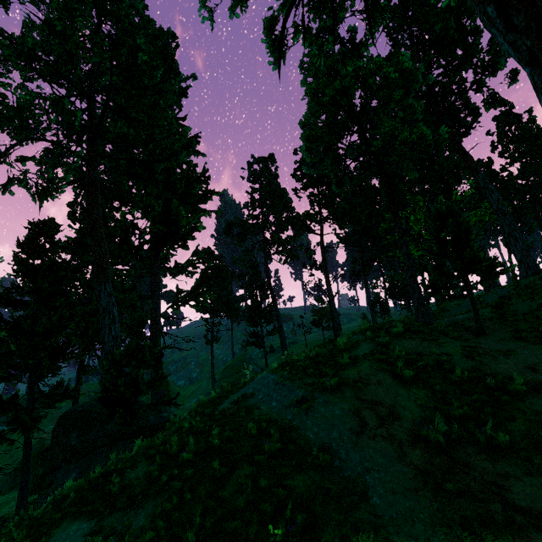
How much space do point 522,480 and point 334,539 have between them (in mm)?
3371

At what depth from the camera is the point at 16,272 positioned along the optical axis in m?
23.9

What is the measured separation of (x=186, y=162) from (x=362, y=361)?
39.6m

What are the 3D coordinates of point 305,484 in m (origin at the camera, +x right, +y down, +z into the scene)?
(0.63, 3.95, 5.00)

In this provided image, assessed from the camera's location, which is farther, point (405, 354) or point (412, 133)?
point (412, 133)

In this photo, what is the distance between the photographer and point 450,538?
3.76 metres

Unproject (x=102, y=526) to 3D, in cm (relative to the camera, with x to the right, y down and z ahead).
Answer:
(-351, 533, 566)

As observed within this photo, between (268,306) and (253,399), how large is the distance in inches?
1104

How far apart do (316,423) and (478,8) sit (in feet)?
24.7

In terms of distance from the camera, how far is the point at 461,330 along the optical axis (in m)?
12.3

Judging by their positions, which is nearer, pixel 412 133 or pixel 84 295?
pixel 412 133

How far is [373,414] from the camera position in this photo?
21.0 ft

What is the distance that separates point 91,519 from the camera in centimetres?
604

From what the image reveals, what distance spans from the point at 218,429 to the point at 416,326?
341 inches

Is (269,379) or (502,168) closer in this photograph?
(269,379)

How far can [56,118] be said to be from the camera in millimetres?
21078

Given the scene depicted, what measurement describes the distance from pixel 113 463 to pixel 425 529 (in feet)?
32.8

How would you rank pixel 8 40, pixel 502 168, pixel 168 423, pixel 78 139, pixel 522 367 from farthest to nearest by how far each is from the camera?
1. pixel 502 168
2. pixel 78 139
3. pixel 8 40
4. pixel 168 423
5. pixel 522 367

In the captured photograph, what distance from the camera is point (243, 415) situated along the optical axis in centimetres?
780

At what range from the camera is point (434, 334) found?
10.4 meters

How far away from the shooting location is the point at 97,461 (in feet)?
48.6

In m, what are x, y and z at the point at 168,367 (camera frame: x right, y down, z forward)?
(-28.93, 27.26, 76.19)

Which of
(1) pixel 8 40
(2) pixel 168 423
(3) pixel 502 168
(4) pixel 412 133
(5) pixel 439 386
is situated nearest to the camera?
(5) pixel 439 386
